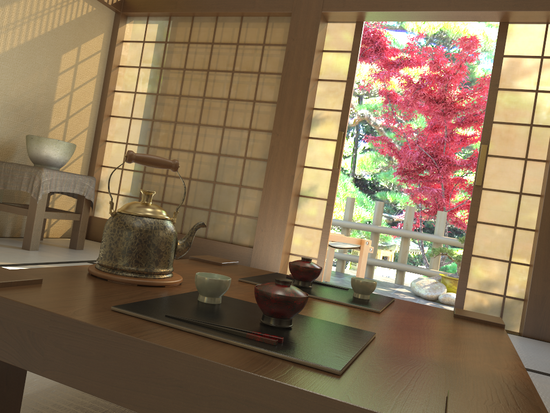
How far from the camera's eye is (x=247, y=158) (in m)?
4.12

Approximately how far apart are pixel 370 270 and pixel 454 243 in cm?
112

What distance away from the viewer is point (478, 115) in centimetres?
625

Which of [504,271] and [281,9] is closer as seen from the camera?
[504,271]

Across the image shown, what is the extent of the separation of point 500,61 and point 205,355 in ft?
11.9

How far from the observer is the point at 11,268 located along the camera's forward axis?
2.65 metres

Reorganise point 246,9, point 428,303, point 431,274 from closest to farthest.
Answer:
point 246,9 → point 428,303 → point 431,274

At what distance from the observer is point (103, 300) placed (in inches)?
33.8

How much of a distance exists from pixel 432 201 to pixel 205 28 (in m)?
3.81

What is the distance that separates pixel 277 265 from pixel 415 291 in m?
2.09

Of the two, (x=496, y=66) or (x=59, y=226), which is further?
(x=59, y=226)

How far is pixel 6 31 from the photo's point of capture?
3.65 metres

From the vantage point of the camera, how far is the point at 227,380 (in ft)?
2.03

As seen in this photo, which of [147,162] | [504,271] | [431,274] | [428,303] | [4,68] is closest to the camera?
[147,162]

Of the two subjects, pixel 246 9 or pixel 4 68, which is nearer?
pixel 4 68

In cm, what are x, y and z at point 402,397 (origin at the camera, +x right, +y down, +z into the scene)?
(16, 24, 61)

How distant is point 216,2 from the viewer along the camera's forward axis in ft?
13.9

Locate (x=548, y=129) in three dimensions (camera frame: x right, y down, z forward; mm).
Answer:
(1956, -547, 3405)

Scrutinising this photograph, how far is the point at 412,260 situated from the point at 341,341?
9.20 metres

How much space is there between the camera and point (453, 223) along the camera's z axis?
6.74 meters

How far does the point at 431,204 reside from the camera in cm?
649

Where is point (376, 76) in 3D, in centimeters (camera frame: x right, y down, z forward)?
(129, -166, 606)

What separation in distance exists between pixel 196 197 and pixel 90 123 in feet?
4.31
